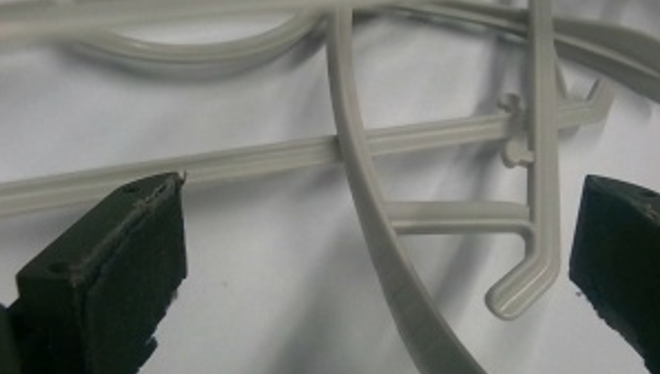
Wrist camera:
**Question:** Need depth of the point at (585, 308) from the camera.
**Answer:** approx. 17.6 centimeters

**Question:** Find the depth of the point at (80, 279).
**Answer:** approx. 6.3 centimeters

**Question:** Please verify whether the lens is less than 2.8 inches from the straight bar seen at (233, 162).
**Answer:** no

